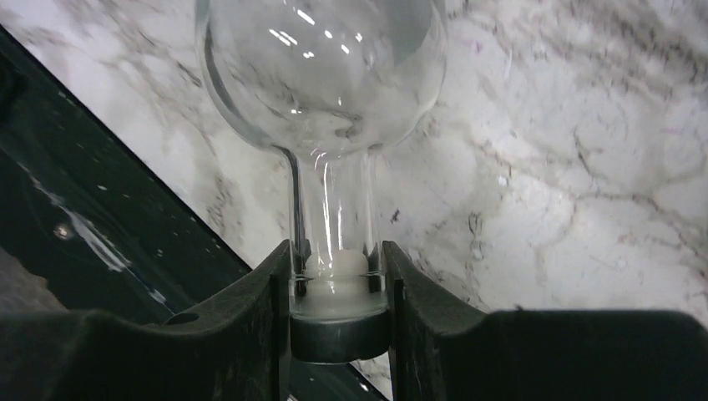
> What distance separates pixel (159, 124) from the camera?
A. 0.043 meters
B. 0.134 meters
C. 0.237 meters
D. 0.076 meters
C. 0.237 meters
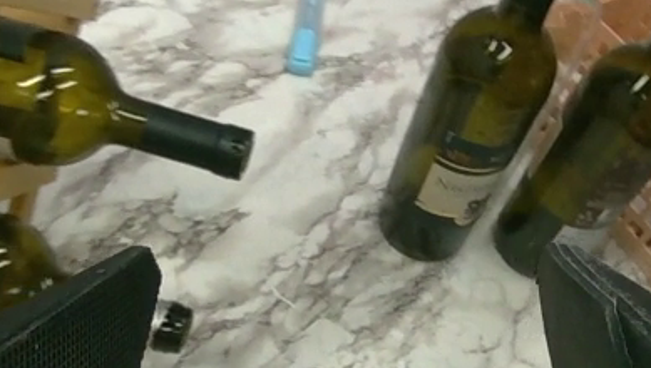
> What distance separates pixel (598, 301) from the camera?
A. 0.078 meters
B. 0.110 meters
B. 0.110 meters
